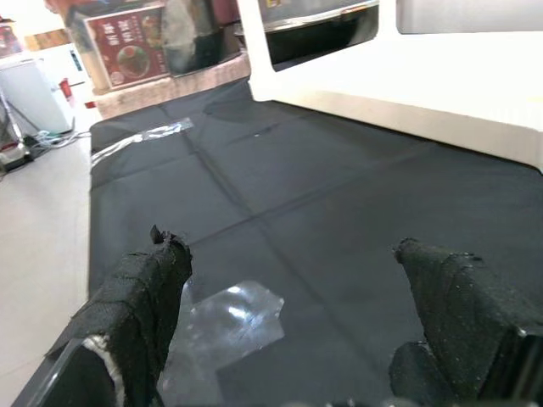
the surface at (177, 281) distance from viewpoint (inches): 4
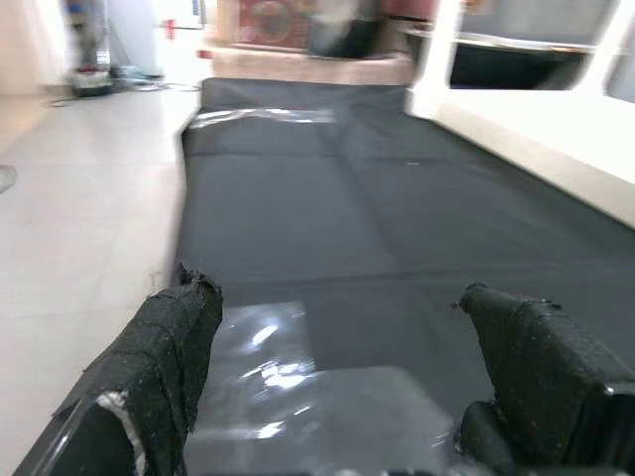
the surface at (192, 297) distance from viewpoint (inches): 3
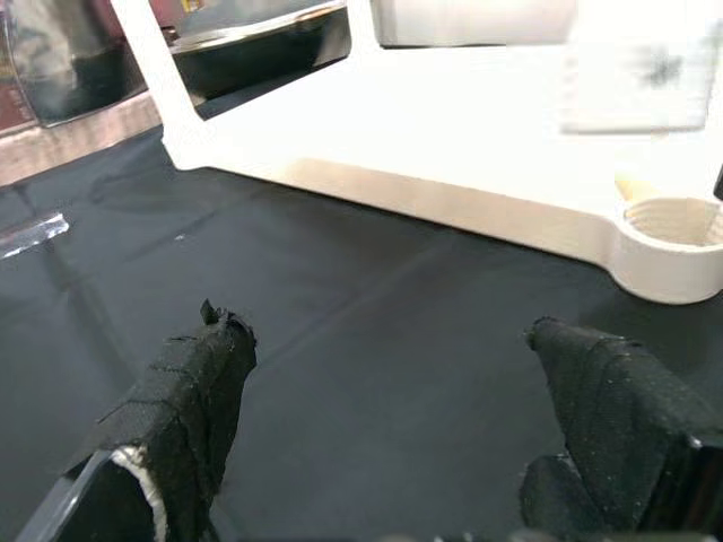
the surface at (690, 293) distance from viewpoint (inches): 9
